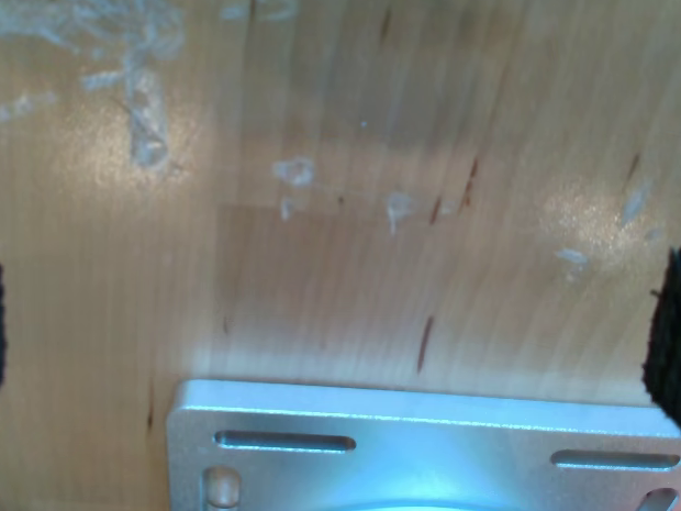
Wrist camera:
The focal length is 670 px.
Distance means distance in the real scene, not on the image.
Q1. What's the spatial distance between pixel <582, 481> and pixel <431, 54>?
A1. Close to 107 mm.

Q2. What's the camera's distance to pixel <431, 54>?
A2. I'd say 102 mm.

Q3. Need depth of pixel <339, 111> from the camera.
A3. About 107 mm.

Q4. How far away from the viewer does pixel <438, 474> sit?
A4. About 152 mm from the camera.

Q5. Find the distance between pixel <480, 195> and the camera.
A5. About 116 mm from the camera.

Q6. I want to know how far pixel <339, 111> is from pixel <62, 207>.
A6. Best guess: 51 mm.

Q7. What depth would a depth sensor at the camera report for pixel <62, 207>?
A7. Its depth is about 116 mm.

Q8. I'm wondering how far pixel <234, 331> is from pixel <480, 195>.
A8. Somewhere around 55 mm.

